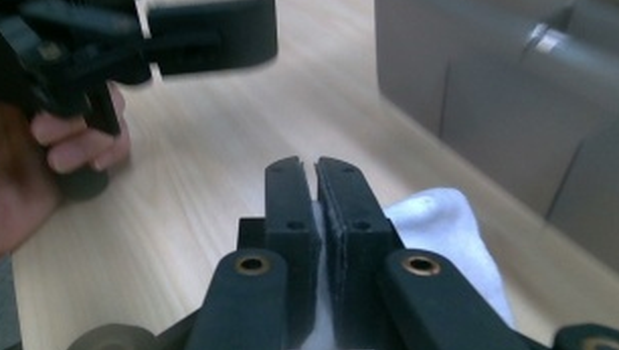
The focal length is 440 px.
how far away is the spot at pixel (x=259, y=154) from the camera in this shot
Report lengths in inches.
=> 9.0 in.
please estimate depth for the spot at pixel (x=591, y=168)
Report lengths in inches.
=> 5.9 in.
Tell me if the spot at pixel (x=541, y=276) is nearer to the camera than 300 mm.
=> Yes.
